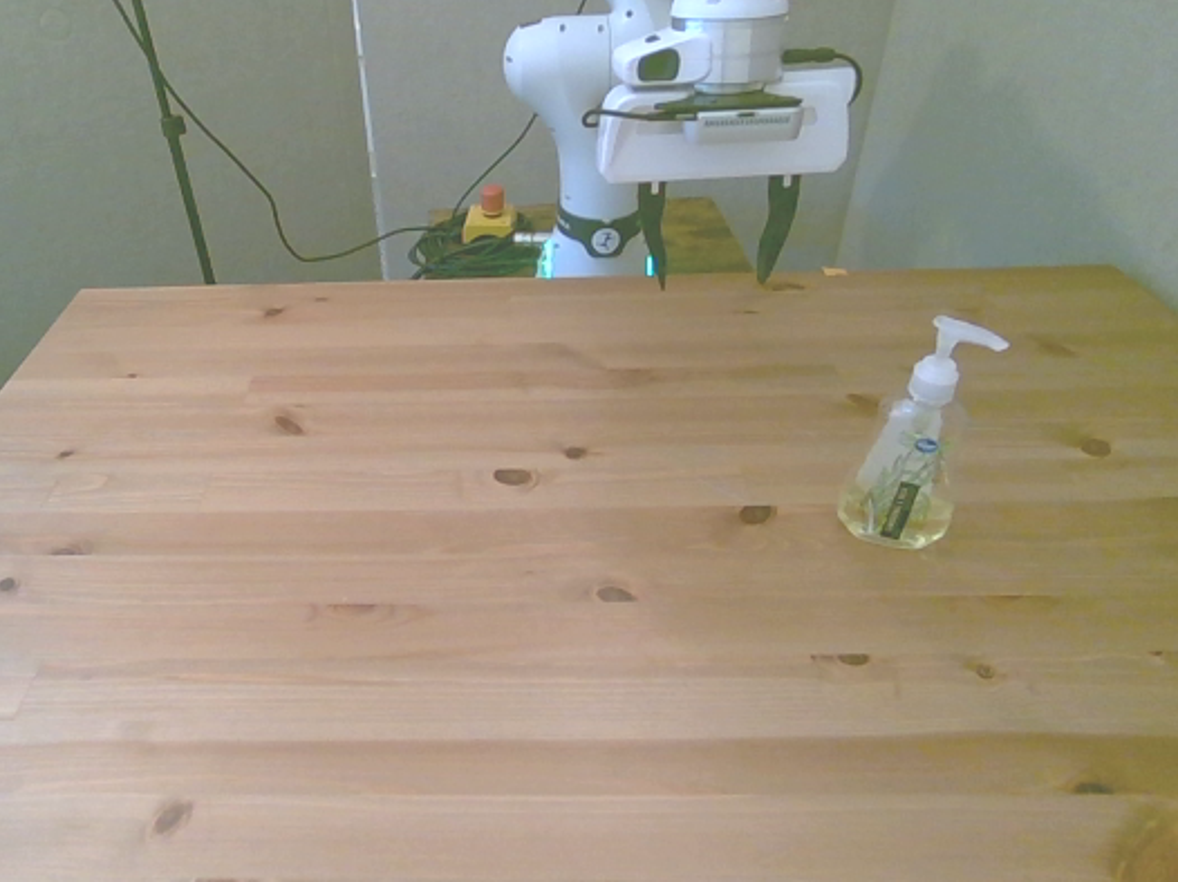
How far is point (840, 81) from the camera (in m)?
0.678
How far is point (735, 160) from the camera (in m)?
0.705
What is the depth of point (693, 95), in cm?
68.3
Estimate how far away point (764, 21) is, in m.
0.637
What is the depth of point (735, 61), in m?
0.647
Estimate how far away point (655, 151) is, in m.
0.703
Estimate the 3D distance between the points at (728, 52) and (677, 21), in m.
0.048
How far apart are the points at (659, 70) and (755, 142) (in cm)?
10.2
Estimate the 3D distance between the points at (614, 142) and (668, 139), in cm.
4.3
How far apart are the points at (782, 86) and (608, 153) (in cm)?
14.0
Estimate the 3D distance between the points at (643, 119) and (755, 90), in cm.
8.5
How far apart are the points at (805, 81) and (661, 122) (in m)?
0.111
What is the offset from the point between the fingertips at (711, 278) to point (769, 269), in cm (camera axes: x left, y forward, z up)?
-4.5, -1.6, 0.6
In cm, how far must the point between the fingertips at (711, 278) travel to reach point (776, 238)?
6.3
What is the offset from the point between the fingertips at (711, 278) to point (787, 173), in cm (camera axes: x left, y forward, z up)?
-4.7, -5.3, 8.1
